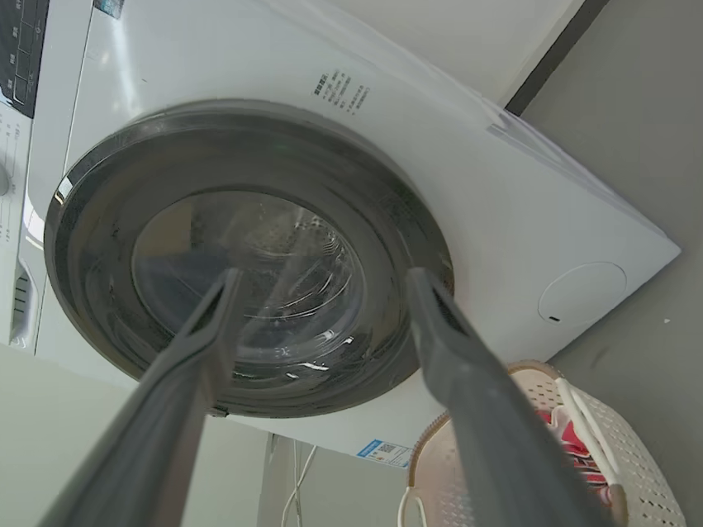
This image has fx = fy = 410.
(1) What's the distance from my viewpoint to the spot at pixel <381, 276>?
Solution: Maybe 48.2 cm.
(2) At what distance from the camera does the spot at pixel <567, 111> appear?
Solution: Roughly 85.9 cm from the viewpoint.
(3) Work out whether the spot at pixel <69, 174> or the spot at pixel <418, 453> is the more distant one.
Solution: Probably the spot at pixel <418, 453>.
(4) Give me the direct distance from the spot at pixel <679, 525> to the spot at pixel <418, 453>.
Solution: 31.5 cm
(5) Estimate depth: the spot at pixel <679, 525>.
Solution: About 41.2 cm from the camera.
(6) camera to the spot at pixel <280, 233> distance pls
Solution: It's 52.3 cm away.
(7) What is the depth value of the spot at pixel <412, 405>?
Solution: It's about 69.0 cm away.
